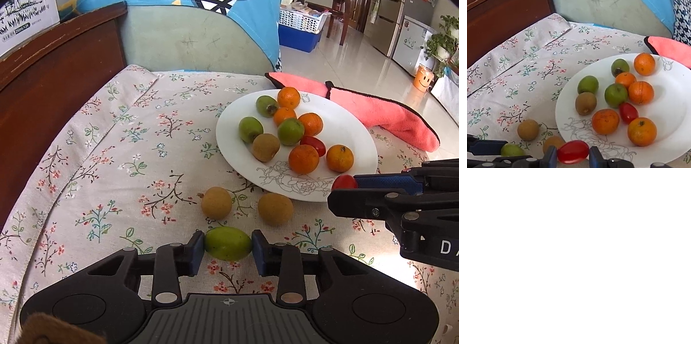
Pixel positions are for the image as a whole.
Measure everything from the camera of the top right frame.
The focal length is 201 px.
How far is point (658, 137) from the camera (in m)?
0.21
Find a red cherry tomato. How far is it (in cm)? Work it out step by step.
Pixel: (573, 151)
Opposite edges: (570, 141), (576, 163)
Span in pixels = sqrt((576 - 570)**2 + (163 - 141)**2) = 23 px
Real span ~ 1.7 cm
Depth = focal length * real span / span in pixels = 201 * 1.7 / 23 = 14.9 cm
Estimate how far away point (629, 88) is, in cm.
24.3
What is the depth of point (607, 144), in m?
0.22
